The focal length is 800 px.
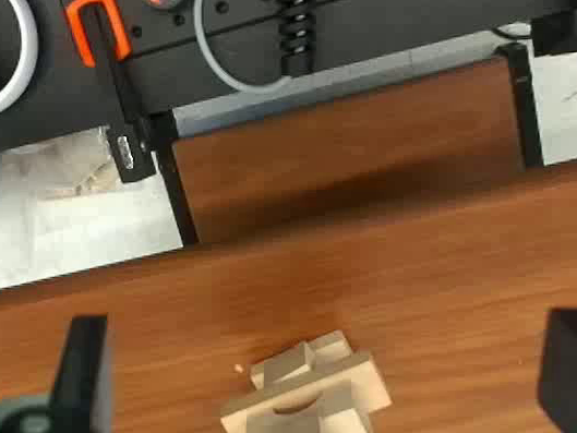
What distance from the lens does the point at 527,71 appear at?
1.243 meters

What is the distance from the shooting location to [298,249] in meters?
0.476

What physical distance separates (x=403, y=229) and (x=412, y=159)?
2.651 ft

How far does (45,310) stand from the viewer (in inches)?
19.26

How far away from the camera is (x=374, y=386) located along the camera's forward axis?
1.423 feet

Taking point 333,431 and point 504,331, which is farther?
point 504,331

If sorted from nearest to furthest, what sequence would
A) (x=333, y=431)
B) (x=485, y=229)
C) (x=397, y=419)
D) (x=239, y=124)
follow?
(x=333, y=431), (x=485, y=229), (x=397, y=419), (x=239, y=124)

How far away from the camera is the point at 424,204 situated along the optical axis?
47.2cm

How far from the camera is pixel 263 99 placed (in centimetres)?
126.3

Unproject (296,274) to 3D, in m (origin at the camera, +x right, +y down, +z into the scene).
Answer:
(0.004, 0.035, 0.480)

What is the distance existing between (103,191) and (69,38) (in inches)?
32.90

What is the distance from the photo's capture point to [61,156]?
120.1cm

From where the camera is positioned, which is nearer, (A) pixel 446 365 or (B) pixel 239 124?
(A) pixel 446 365

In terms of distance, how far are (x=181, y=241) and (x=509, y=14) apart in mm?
928

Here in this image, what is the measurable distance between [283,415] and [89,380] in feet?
1.042

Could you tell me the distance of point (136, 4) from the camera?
0.452m

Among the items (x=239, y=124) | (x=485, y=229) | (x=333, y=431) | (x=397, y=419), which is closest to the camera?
(x=333, y=431)

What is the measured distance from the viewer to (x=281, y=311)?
0.487 meters

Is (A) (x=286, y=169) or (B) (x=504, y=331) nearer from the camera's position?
(B) (x=504, y=331)

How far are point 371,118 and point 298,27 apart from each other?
0.815 m

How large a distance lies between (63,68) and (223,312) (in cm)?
17.5

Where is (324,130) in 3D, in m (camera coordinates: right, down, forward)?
(0.052, -0.131, 1.250)

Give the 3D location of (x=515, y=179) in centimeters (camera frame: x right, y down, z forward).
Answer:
(12.6, -2.0, 47.2)
